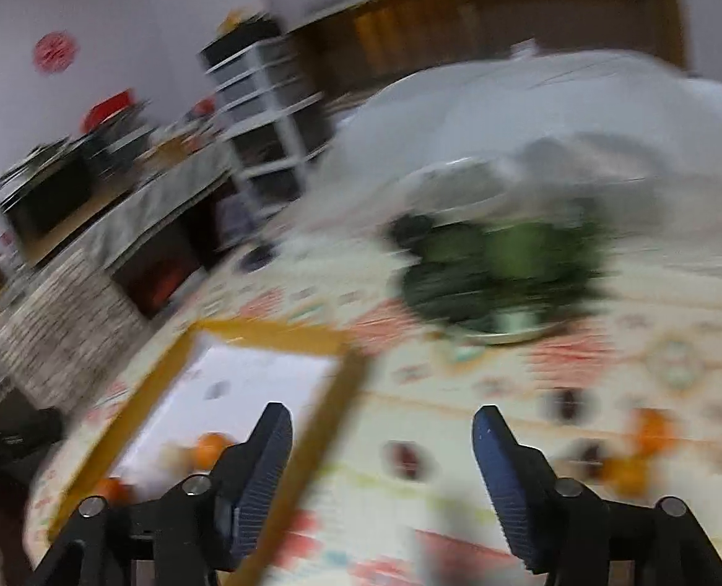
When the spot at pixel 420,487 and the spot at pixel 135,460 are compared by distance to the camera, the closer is the spot at pixel 420,487.
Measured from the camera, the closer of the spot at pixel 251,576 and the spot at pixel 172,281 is the spot at pixel 251,576.
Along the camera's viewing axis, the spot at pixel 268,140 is 56.5 inches out.
